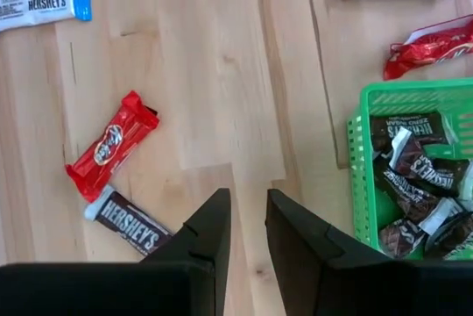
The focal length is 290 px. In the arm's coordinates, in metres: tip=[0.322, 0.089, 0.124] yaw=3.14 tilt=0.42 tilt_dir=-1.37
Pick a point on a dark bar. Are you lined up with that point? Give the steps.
Dark bar: at (128, 226)
Spot straight below the gripper: (255, 187)
Error right in the picture: about -0.103 m
Error up in the picture: about -0.032 m
Picture right, in the arm's axes = (cos(yaw), sin(yaw)) = (cos(3.14), sin(3.14)) = (-1.000, 0.002)
Picture up, in the arm's axes = (-sin(yaw), cos(yaw)) = (-0.002, -1.000)
Move = error right * picture right + error up * picture up = -0.103 * (-1.000, 0.002) + (-0.032) * (-0.002, -1.000) = (0.103, 0.032) m
New position = tip + move = (0.322, 0.089) + (0.103, 0.032) = (0.425, 0.121) m
Length of the move = sqrt(0.103^2 + 0.032^2) = 0.108 m
Lined up (within 0.02 m)? 0.108 >= 0.02, so no
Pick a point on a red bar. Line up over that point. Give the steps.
Red bar: at (113, 143)
Spot straight below the gripper: (255, 187)
Error right in the picture: about -0.113 m
Error up in the picture: about 0.035 m
Picture right, in the arm's axes = (cos(yaw), sin(yaw)) = (cos(3.14), sin(3.14)) = (-1.000, 0.002)
Picture up, in the arm's axes = (-sin(yaw), cos(yaw)) = (-0.002, -1.000)
Move = error right * picture right + error up * picture up = -0.113 * (-1.000, 0.002) + 0.035 * (-0.002, -1.000) = (0.113, -0.035) m
New position = tip + move = (0.322, 0.089) + (0.113, -0.035) = (0.435, 0.054) m
Length of the move = sqrt(0.113^2 + (-0.035)^2) = 0.118 m
Lined up before moving (within 0.02 m)? 0.118 >= 0.02, so no
